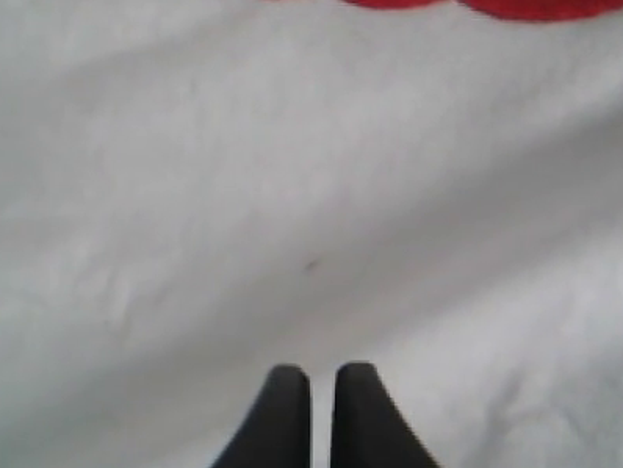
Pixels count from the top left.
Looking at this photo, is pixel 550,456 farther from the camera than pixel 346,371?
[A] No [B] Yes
B
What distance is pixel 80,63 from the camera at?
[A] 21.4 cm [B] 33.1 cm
A
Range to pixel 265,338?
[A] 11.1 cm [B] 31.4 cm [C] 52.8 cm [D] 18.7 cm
D
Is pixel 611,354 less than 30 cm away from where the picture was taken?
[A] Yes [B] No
A
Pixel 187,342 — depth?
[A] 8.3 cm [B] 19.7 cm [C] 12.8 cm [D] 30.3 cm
B
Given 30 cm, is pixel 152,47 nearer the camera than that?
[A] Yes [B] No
A
